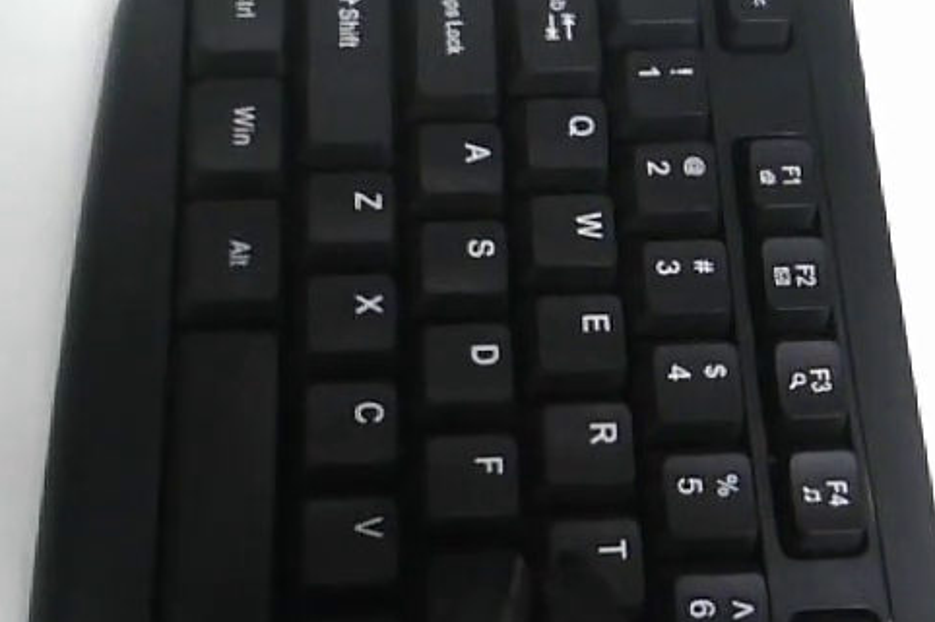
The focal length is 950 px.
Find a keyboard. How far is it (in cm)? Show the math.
Location: (470, 270)
Endpoints: (52, 444), (921, 435)
Span in pixels = sqrt((921 - 52)^2 + (444 - 435)^2) = 869 px
Actual span ≈ 14.3 cm
Depth = focal length * actual span / span in pixels = 950 * 14.3 / 869 = 15.6 cm
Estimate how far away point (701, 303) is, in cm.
16.2
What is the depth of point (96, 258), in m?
0.163
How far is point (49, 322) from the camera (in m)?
0.173
